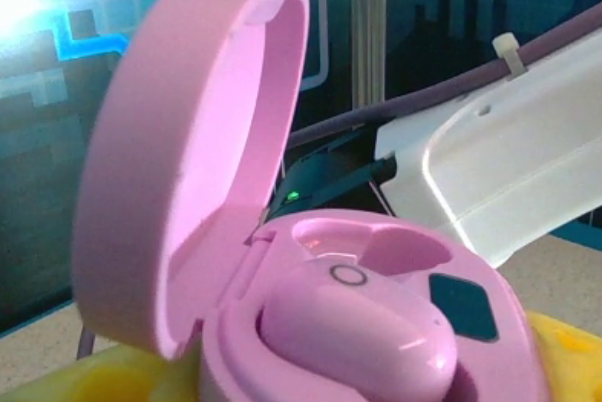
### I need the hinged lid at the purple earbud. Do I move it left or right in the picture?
right

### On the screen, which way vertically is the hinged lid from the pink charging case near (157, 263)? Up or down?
up

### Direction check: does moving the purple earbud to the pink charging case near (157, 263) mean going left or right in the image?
left

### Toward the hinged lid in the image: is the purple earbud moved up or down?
up

